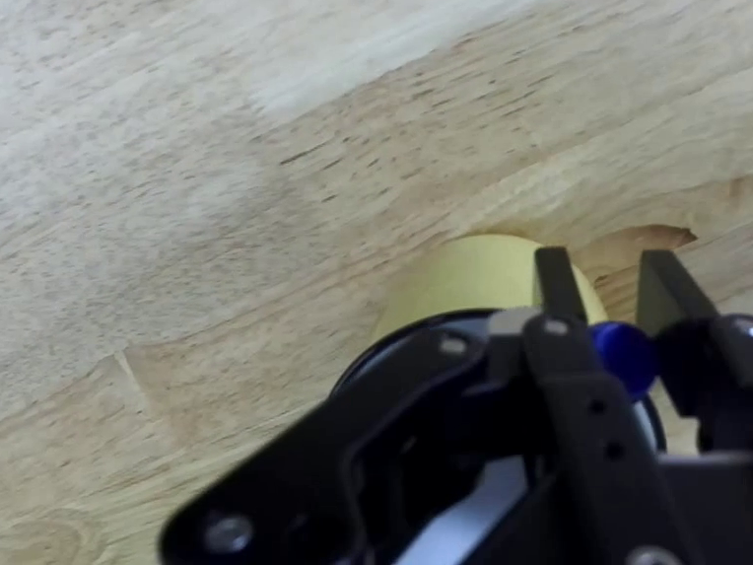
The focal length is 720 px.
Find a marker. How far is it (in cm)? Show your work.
Pixel: (625, 358)
Edge pixels: (602, 322), (652, 383)
Apparent span = √((652 - 602)² + (383 - 322)²) = 79 px
Physical span ≈ 1.7 cm
Depth = focal length × physical span / apparent span = 720 × 1.7 / 79 = 15.5 cm
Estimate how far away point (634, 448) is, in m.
0.089
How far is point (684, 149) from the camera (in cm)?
25.7
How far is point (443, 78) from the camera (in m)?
0.253
